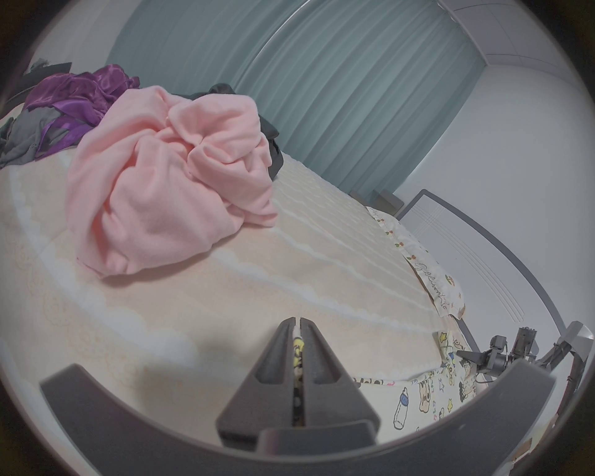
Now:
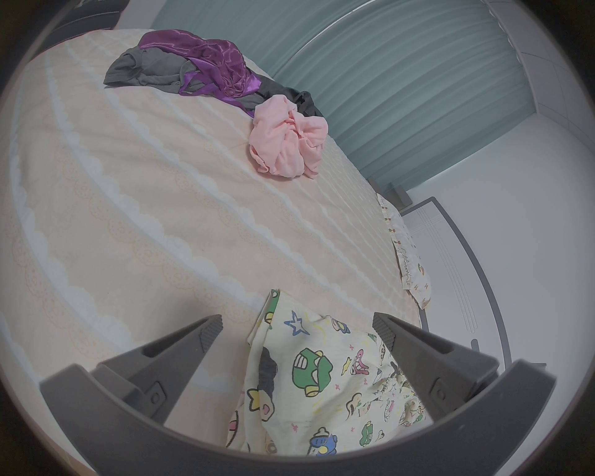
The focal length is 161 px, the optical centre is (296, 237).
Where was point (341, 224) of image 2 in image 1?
[347, 297]
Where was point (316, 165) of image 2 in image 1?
[267, 201]
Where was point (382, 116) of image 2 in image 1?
[344, 123]
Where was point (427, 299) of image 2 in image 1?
[462, 307]
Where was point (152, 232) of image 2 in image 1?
out of view
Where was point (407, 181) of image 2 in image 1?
[391, 181]
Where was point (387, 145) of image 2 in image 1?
[359, 152]
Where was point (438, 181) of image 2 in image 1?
[422, 171]
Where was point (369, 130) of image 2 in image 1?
[336, 142]
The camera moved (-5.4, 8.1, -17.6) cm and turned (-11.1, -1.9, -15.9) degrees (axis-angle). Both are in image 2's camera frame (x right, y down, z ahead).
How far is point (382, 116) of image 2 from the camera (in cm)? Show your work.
Same point in image 1: (344, 123)
Lens distortion: too large to triangulate
Depth ~ 103.6 cm
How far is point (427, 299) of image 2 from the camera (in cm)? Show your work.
Same point in image 1: (462, 307)
Lens distortion: too large to triangulate
Depth ~ 73.7 cm
